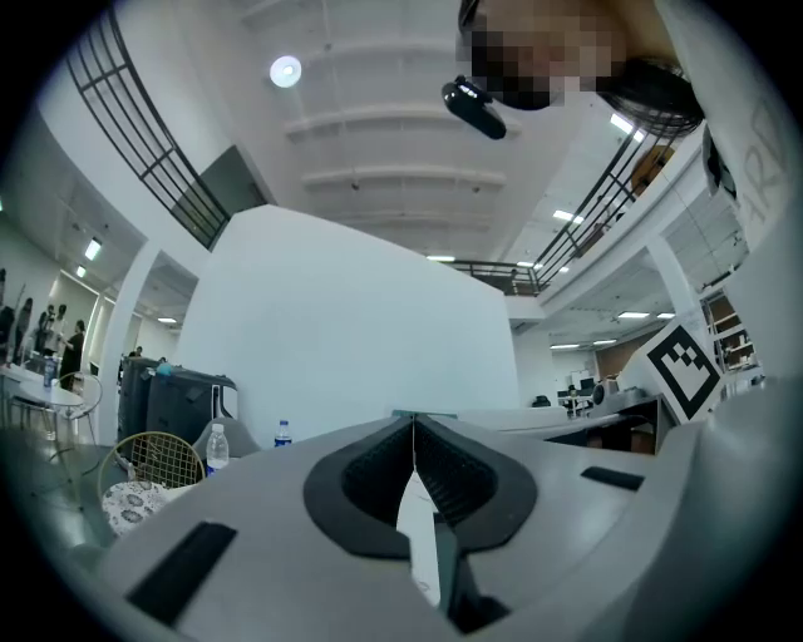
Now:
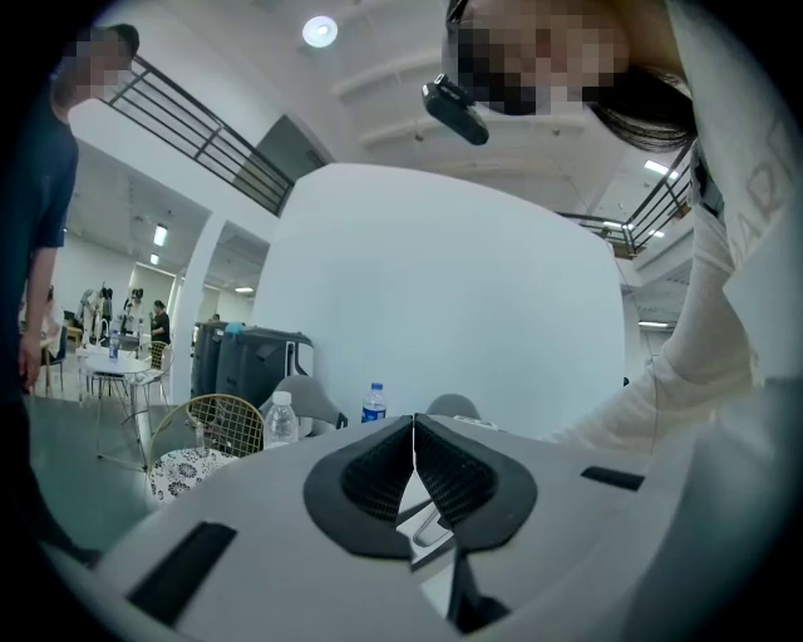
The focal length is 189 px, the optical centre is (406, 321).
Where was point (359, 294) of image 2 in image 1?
[281, 339]
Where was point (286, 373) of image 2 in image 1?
[213, 415]
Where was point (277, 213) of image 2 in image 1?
[209, 247]
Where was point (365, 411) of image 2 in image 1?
[277, 441]
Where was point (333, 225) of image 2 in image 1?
[261, 269]
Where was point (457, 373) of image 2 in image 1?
[368, 409]
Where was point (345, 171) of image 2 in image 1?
[276, 214]
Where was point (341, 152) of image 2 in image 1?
[281, 190]
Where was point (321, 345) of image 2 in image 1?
[244, 389]
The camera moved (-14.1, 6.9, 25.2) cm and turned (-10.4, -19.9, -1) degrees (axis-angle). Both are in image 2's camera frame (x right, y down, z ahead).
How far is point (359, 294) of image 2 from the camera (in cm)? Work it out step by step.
Same point in image 1: (281, 339)
Lens distortion: too large to triangulate
Estimated depth ≈ 155.3 cm
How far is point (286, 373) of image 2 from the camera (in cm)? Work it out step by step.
Same point in image 1: (213, 415)
Lens distortion: too large to triangulate
Estimated depth ≈ 113.3 cm
